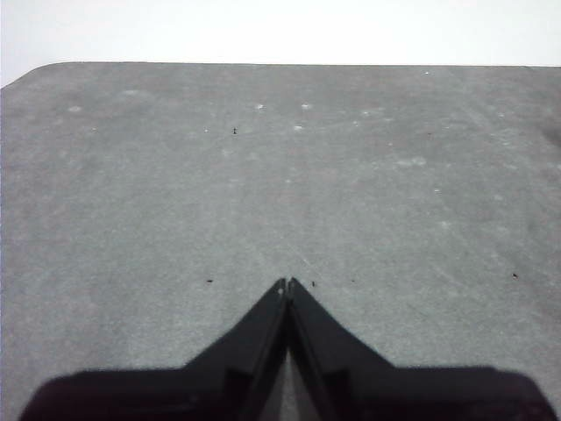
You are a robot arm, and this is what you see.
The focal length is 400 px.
<question>Please tell me the depth of the spot at (124,324) as seen from the camera. (Unit: inches)</question>
<answer>10</answer>
<question>How far away does the spot at (85,348) sit from the point where this was shot (inches)?</question>
<answer>9</answer>
<question>Between the spot at (517,35) and the spot at (452,344), which is nearer the lens?</question>
<answer>spot at (452,344)</answer>
<question>Depth estimate for the spot at (173,203), please. (Unit: inches)</question>
<answer>14</answer>
<question>How far is the spot at (60,239) from me, looking through this camera (inches)?</question>
<answer>12</answer>
<question>I'd like the distance from the camera to the spot at (420,296). (Unit: inches)</question>
<answer>11</answer>
